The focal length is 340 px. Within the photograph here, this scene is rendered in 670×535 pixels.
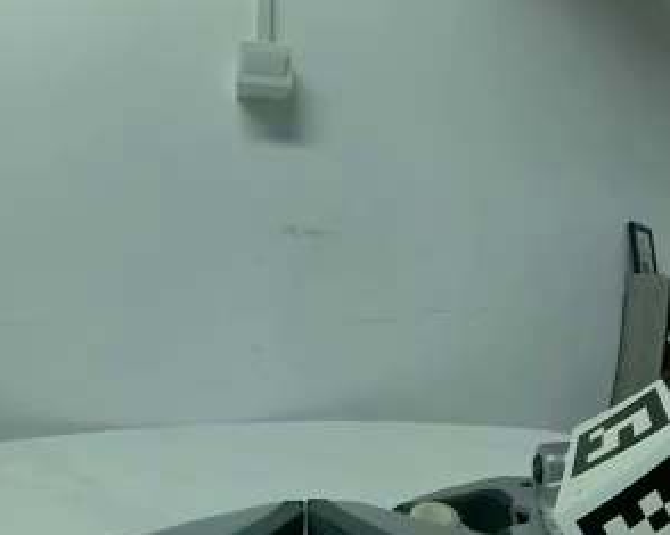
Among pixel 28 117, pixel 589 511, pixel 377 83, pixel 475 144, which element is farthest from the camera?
pixel 475 144

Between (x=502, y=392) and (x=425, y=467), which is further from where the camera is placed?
(x=502, y=392)

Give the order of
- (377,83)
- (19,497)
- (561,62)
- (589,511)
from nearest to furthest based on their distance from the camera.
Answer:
(589,511) → (19,497) → (377,83) → (561,62)

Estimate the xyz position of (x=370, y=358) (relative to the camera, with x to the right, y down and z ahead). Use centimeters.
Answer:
(6.4, 16.0, 59.1)

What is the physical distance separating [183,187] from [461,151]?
0.516 m

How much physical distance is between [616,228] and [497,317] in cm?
52.4

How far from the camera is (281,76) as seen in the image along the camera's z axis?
52.3cm

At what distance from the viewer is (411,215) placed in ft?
2.061

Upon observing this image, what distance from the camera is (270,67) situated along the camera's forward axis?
1.698 ft

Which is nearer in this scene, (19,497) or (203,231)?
(19,497)

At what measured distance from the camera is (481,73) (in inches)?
27.83

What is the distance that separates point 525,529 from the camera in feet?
0.452

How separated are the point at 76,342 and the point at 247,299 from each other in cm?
28.2

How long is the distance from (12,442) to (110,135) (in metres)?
0.517

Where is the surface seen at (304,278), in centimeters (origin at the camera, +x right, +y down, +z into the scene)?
(-5.0, 1.8, 56.0)

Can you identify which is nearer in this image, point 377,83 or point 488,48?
point 377,83

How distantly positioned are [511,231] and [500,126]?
0.227 m

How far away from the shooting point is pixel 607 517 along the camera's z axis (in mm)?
91

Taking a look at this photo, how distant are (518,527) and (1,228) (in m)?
0.713

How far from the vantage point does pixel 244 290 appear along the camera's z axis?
52.9 cm

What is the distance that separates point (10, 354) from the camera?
0.402 metres

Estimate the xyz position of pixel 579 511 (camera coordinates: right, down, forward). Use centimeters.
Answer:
(9.8, 8.8, 9.7)

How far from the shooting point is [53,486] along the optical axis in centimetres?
28.8
